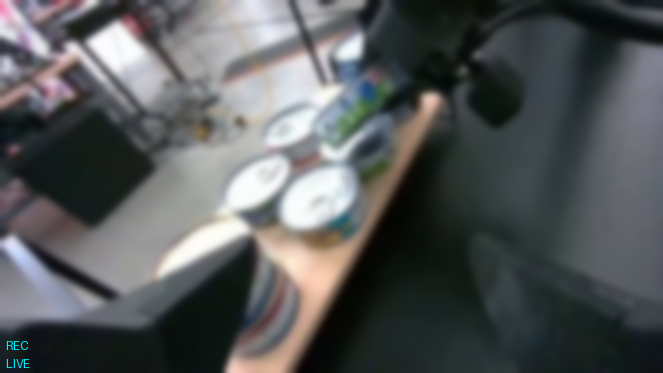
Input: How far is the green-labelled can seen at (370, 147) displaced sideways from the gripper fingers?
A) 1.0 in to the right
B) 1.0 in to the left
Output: A
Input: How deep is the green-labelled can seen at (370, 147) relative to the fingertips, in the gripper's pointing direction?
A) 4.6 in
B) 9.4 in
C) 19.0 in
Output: B
